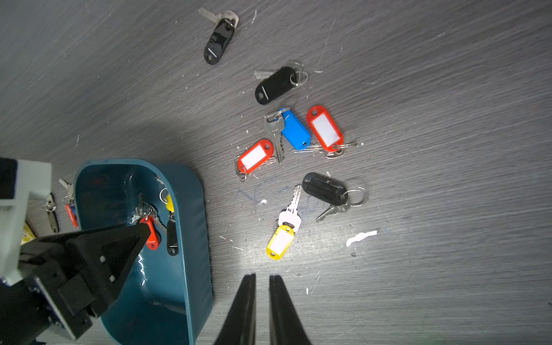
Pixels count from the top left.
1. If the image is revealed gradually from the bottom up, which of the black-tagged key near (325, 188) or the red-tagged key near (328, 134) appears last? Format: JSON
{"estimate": "the red-tagged key"}
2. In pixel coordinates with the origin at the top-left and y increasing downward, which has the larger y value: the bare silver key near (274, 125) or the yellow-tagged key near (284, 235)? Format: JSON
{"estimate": "the yellow-tagged key"}
